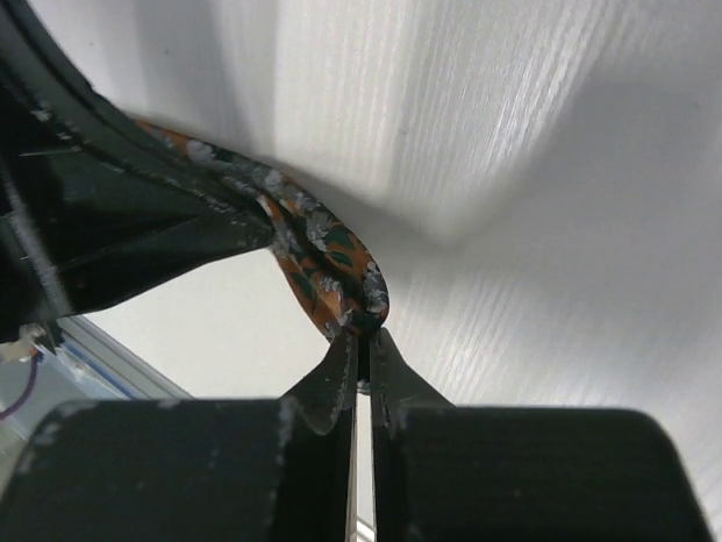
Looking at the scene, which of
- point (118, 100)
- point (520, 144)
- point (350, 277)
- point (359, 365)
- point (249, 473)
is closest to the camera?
point (249, 473)

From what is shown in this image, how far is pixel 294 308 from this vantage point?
0.792 ft

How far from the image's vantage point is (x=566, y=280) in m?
0.153

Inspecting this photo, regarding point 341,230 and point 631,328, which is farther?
point 341,230

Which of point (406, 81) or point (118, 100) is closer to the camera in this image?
point (406, 81)

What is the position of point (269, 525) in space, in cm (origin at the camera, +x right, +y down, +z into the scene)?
(-0.6, 1.7, 2.9)

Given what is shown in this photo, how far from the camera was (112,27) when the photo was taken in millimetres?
223

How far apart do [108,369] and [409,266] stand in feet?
1.106

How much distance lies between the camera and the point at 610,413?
30 millimetres

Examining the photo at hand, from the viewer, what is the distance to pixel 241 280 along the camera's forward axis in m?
0.258

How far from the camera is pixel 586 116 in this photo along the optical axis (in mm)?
126

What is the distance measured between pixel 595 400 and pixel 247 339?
7.80 inches

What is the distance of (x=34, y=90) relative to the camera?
11.4 cm

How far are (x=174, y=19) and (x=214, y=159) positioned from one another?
0.064 metres

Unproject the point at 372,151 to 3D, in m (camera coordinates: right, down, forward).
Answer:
(0.004, -0.045, 0.172)

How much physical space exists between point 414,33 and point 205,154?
11.1 cm

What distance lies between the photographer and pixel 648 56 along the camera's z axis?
0.367 feet

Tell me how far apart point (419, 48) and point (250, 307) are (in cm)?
17.5

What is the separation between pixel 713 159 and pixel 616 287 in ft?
0.153

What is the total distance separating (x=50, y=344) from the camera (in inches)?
16.79

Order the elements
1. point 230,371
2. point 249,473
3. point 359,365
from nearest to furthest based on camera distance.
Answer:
point 249,473 → point 359,365 → point 230,371

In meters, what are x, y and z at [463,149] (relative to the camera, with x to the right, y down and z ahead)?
(0.035, -0.041, 0.152)

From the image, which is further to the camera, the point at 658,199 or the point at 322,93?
the point at 322,93
